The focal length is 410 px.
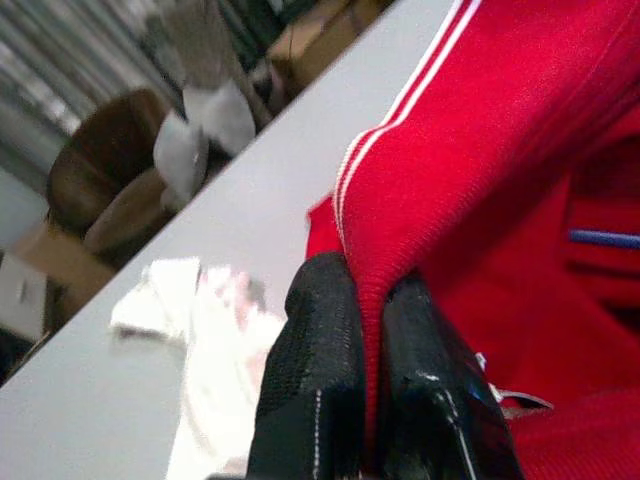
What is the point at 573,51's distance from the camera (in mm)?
107

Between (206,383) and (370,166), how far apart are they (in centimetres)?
31.4

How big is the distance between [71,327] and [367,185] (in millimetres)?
720

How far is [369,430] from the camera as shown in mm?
65

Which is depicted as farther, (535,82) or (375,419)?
(535,82)

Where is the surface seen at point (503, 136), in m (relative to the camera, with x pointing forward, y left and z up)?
(0.091, -0.041, 0.024)

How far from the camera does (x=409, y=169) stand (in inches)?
3.29

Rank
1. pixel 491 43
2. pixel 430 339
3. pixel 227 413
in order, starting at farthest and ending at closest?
1. pixel 227 413
2. pixel 491 43
3. pixel 430 339

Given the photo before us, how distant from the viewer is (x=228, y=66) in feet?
4.09

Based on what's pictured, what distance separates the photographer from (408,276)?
71mm

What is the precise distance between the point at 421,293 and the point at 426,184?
0.02m

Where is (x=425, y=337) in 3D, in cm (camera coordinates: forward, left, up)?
(6.1, -1.5, -1.4)

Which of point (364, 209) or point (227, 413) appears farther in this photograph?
point (227, 413)

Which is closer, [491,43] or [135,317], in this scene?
[491,43]

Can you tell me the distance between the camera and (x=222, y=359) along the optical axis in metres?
0.36

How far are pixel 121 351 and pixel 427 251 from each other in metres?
0.56

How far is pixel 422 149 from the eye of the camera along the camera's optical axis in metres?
0.09

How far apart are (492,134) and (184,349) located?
43.7 centimetres

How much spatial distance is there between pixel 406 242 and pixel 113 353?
0.57m

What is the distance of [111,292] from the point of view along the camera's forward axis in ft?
2.16

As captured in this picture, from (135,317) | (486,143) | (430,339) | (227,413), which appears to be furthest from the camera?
(135,317)

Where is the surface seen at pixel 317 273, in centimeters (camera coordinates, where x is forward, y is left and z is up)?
(7.3, 0.1, -0.5)

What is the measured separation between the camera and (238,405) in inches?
12.69
